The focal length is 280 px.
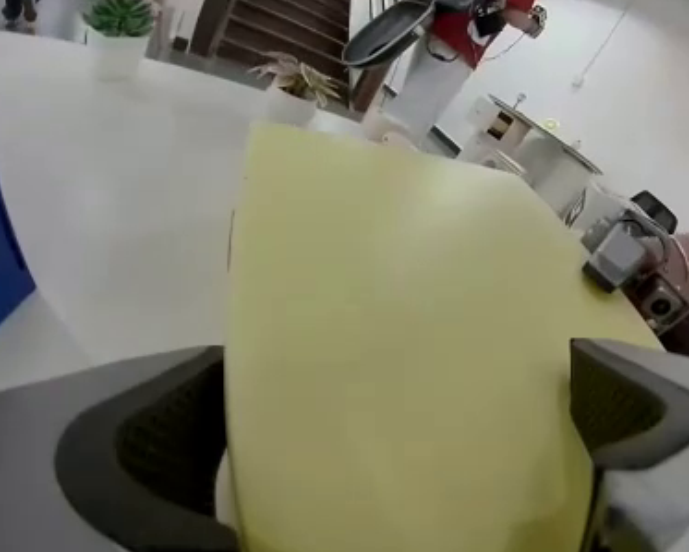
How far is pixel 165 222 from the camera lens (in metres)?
0.16

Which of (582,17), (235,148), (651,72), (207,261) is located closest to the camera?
(207,261)

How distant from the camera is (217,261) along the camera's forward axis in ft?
0.53

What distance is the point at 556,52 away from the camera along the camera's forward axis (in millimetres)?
1528

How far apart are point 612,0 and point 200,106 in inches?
128.82

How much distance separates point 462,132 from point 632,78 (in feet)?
5.84

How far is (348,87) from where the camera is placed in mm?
2161

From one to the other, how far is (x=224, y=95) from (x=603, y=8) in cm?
319.6

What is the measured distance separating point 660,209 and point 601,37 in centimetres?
170.4

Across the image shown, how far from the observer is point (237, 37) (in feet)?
5.53

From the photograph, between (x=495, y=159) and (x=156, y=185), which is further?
(x=495, y=159)

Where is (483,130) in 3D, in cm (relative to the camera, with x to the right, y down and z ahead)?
(100.0, -105.4, 167.8)

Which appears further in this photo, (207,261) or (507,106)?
(507,106)

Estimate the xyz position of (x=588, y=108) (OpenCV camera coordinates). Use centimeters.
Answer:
(196.1, -129.6, 143.2)

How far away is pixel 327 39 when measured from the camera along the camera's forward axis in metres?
2.10

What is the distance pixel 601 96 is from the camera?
1.32 metres

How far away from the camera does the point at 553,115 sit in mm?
1715
